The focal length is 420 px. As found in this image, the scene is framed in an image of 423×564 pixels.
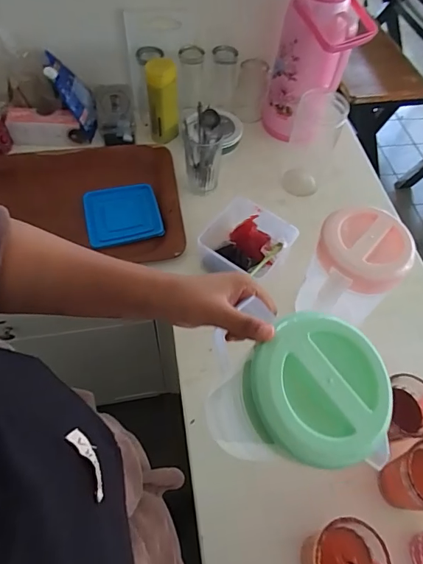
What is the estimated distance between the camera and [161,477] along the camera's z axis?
1.477 feet

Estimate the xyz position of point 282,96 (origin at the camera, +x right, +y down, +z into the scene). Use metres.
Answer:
(0.161, -0.418, 0.884)

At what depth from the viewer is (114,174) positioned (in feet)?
2.853

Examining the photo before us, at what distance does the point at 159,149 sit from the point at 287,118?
300 millimetres

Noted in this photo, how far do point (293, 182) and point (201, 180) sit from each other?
0.202m

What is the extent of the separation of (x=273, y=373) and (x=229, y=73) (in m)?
0.795

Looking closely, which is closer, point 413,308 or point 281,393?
point 281,393

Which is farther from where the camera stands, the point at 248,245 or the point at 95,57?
the point at 95,57

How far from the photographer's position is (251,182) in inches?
34.79

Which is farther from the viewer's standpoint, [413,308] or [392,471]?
[413,308]

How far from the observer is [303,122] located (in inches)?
31.51

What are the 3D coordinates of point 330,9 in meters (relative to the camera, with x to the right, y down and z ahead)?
(0.226, -0.516, 0.728)

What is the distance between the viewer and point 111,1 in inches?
30.54

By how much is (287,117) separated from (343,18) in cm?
22.9

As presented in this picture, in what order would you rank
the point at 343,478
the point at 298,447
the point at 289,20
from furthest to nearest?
the point at 289,20 → the point at 343,478 → the point at 298,447

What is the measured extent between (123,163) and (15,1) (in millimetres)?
357

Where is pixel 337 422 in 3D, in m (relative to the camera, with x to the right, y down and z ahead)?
(0.103, 0.111, 0.343)

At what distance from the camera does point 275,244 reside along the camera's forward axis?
2.462 ft

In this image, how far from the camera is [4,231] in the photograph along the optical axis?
16.13 inches

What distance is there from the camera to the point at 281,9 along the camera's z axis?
81.9 centimetres

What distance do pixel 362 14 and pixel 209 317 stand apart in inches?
30.86

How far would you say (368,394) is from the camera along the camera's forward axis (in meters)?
0.356

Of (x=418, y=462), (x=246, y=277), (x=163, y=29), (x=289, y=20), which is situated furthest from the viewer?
(x=163, y=29)
